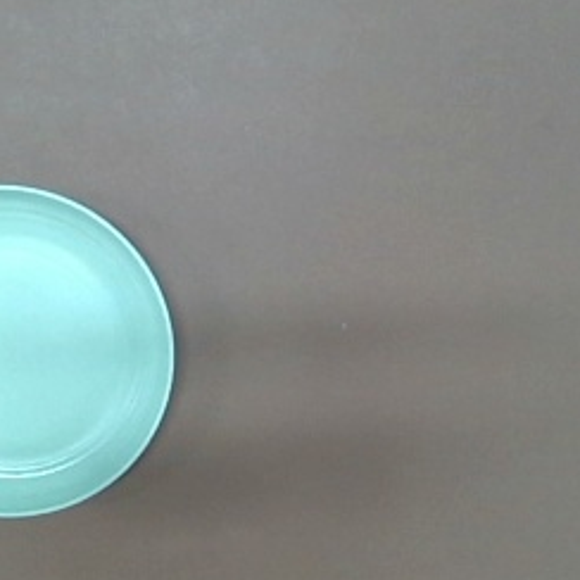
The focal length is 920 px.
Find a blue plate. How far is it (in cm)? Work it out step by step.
Position in the image: (1, 324)
Edges: (3, 186), (3, 517)
Span in the image = 517 - 186 = 331 px
Real span ≈ 19.8 cm
Distance = focal length * real span / span in the image = 920 * 19.8 / 331 = 55.0 cm
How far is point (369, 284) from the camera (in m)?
0.56
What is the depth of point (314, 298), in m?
0.56
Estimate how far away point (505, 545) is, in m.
0.59
